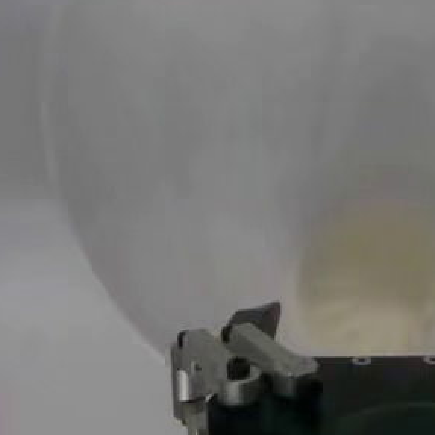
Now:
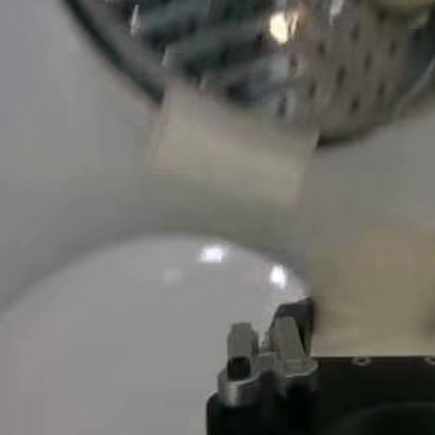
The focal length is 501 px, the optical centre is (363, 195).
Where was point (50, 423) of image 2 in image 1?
[206, 107]
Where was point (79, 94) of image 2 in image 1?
out of view
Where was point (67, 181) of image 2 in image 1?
out of view
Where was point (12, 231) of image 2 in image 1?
out of view
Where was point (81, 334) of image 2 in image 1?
out of view
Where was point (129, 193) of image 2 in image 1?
out of view
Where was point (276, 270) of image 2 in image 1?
out of view
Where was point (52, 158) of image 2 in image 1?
out of view
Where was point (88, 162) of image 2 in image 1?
out of view
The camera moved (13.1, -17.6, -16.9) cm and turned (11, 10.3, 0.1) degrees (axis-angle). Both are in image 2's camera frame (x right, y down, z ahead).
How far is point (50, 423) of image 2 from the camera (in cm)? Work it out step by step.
Same point in image 1: (206, 107)
Lens distortion: small
With the camera's turn undone = (206, 107) rotated by (-11, -10.3, -0.1) degrees = (103, 202)
Parallax in y = 202 - 423 = -221 px
Pixels from centre = 202 - 195 = 7 px
Depth = (focal length * move down - pixels from centre * move ahead) / parallax = (501 * (-17.6) - 7 * (-16.9)) / (-221) = (-8817.6 - (-118.3)) / (-221) = -8699.3 / (-221) = 39.4 cm
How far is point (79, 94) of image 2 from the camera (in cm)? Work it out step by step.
Same point in image 1: out of view, so can't triangulate
Depth by eye: about 41.5 cm
